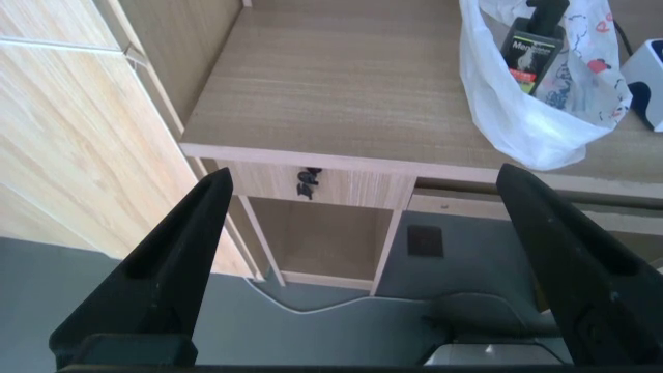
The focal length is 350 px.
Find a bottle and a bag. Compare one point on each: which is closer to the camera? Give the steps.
Bottle: pixel (532, 45), depth ≈ 42.8 cm
Bag: pixel (540, 128), depth ≈ 37.0 cm
Comparison: 37.0 < 42.8
Closer: bag
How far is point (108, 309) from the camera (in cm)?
7.4
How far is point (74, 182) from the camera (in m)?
0.653
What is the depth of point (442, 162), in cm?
43.8
